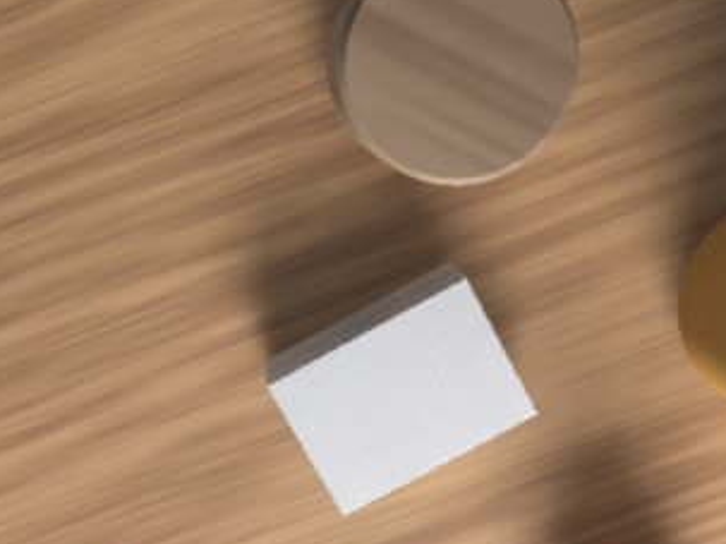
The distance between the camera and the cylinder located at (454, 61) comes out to 17 centimeters.
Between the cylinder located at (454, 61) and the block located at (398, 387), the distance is 6 centimeters.
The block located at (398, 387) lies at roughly 20 centimeters from the camera.
